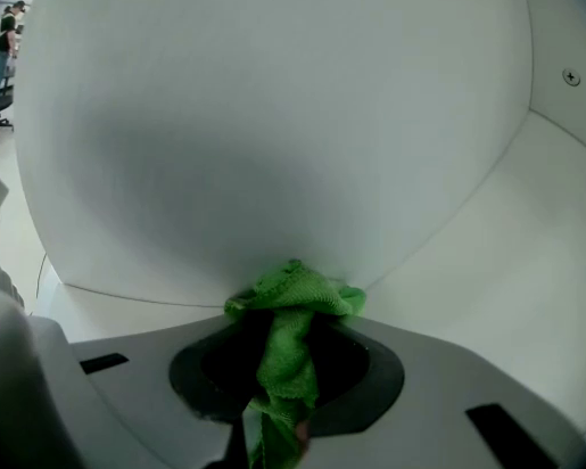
Question: Compute the depth of point 227,219 in camera coordinates.
Answer: Approximately 0.062 meters.

Question: Say which is more distant from the camera: point 199,282 or point 234,212.
Answer: Point 199,282.

Question: Give the pixel coordinates of the cloth. Write null for anything that's not in the picture.
Answer: 290,293

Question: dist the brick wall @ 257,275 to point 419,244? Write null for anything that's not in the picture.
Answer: null

